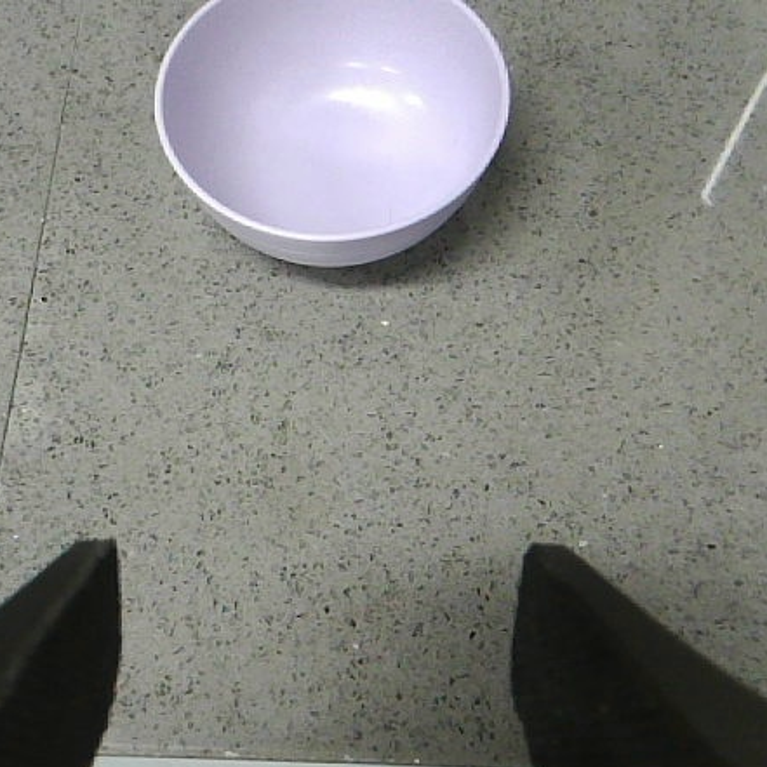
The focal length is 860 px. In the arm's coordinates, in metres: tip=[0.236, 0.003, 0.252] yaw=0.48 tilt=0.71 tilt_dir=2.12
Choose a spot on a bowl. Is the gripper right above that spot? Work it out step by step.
Bowl: at (331, 129)
Spot straight below the gripper: (347, 658)
Gap right in the picture ≈ -0.008 m
Gap up in the picture ≈ 0.219 m
Picture right, in the arm's axes = (cos(yaw), sin(yaw)) = (cos(0.48), sin(0.48)) = (0.887, 0.462)
Picture up, in the arm's axes = (-sin(yaw), cos(yaw)) = (-0.462, 0.887)
Move = gap right × picture right + gap up × picture up = -0.008 × (0.887, 0.462) + 0.219 × (-0.462, 0.887) = (-0.108, 0.191) m
Goal = tip + move = (0.236, 0.003) + (-0.108, 0.191) = (0.128, 0.194) m
Length of the move = √((-0.108)² + 0.191²) = 0.219 m
Lined up (within 0.02 m)? 0.219 ≥ 0.02, so no
